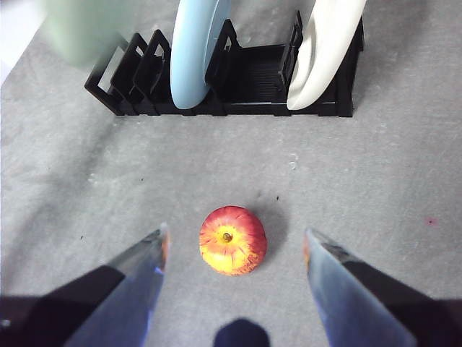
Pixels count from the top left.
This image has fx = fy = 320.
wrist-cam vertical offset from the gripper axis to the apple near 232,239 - down 10.9 cm
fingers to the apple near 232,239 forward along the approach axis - 16.5 cm
